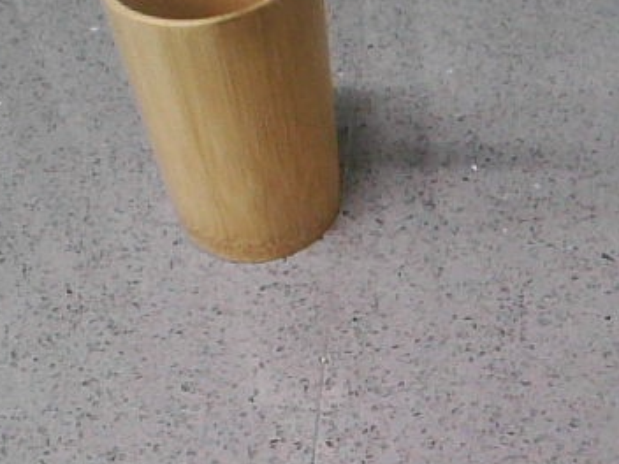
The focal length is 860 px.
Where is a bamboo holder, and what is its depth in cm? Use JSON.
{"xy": [224, 64], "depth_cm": 30.4}
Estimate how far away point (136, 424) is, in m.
0.35
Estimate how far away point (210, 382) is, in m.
0.36
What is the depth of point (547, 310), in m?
0.37
